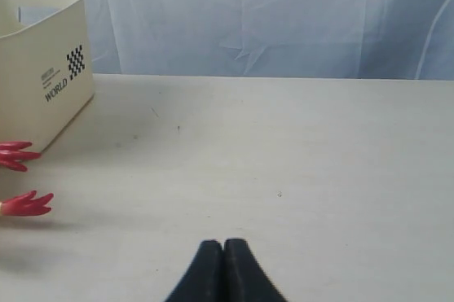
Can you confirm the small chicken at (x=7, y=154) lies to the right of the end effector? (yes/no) No
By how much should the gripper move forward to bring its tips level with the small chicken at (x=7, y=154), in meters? 0.219 m
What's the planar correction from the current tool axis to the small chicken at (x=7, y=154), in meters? 0.178 m left, 0.039 m down
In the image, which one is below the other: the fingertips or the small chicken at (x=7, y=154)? The fingertips
